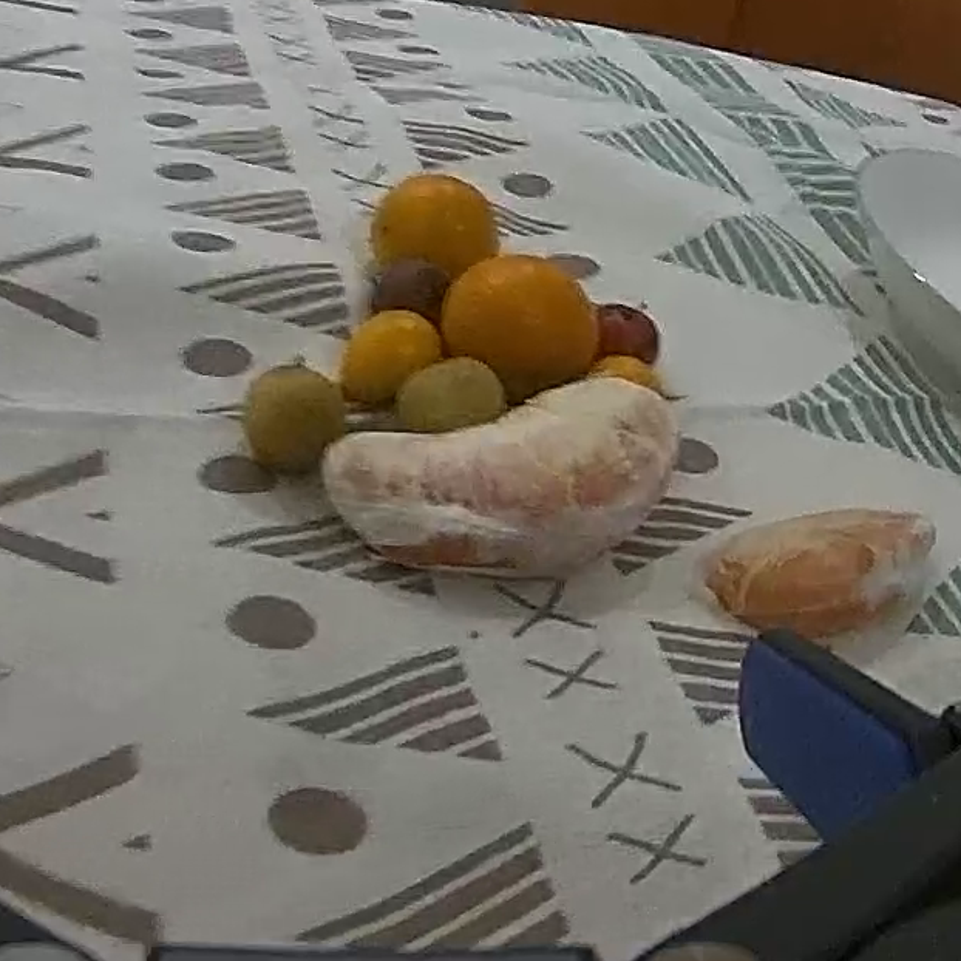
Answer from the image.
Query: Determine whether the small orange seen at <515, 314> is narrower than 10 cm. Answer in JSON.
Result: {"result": true}
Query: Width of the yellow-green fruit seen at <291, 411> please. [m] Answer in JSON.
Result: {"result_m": 0.024}
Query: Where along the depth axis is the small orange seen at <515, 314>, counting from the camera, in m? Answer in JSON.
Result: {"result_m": 0.296}
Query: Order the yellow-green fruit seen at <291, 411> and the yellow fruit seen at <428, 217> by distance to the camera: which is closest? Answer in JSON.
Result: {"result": "yellow-green fruit"}
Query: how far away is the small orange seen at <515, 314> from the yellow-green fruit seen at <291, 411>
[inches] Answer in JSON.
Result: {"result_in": 2.6}
